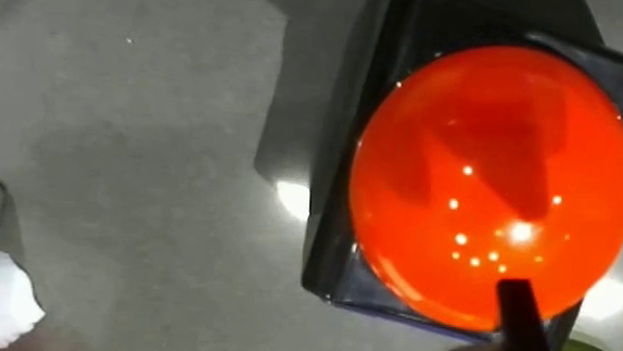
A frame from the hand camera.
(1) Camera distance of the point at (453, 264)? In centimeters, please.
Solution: 22.1 centimeters.
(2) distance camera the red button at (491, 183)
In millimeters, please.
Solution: 215 millimeters.
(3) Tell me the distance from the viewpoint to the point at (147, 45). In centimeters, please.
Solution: 32.3 centimeters.
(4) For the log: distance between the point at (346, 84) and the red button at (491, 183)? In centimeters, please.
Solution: 11.8 centimeters.
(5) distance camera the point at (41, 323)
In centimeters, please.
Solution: 35.4 centimeters.
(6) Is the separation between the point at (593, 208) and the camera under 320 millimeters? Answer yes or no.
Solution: Yes.
